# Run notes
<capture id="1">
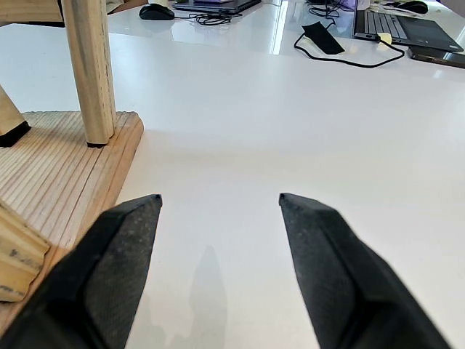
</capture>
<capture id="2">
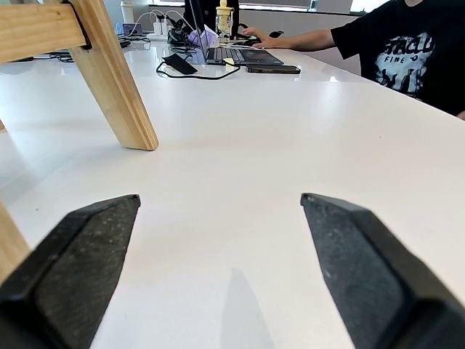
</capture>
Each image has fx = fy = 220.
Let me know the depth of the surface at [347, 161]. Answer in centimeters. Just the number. 23.5
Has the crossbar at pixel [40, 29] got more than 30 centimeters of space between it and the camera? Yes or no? no
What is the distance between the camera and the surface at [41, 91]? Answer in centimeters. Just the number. 38.5
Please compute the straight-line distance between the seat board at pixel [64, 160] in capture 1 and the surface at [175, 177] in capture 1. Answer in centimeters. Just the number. 10.3
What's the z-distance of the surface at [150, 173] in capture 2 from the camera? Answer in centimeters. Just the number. 20.1
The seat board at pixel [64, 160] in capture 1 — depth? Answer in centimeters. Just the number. 20.8
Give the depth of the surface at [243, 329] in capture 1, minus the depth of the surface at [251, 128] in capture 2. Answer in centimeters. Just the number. -15.9
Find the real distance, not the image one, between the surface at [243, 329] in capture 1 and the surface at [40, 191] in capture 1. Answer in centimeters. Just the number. 19.2
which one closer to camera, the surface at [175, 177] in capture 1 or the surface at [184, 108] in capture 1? surface at [175, 177] in capture 1
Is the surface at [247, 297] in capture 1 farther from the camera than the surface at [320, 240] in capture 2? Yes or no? yes
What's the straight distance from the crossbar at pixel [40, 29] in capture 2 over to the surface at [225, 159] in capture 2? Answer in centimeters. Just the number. 16.4
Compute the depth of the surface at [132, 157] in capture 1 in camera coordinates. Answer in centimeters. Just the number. 23.1
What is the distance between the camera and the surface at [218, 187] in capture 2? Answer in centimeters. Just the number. 19.0
